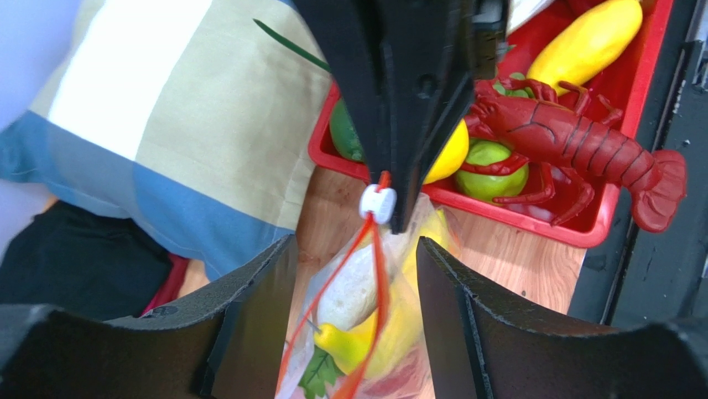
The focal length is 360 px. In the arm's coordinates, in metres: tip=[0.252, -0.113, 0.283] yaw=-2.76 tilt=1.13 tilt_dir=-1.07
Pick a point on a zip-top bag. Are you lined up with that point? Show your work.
Zip-top bag: at (354, 292)
Going straight down, the gripper lands at: (367, 253)
Offset right in the picture ≈ -0.006 m
Offset up in the picture ≈ -0.017 m
Picture right, in the arm's axes = (cos(yaw), sin(yaw)) = (cos(-2.76), sin(-2.76)) = (-0.928, -0.372)
Picture up, in the arm's axes = (-sin(yaw), cos(yaw)) = (0.372, -0.928)
Move = offset right × picture right + offset up × picture up = -0.006 × (-0.928, -0.372) + (-0.017) × (0.372, -0.928) = (-0.001, 0.018) m
Goal = tip + move = (0.252, -0.113) + (-0.001, 0.018) = (0.251, -0.095) m
Distance to move = √((-0.001)² + 0.018²) = 0.018 m
Lined up (within 0.02 m)? 0.018 < 0.02, so yes
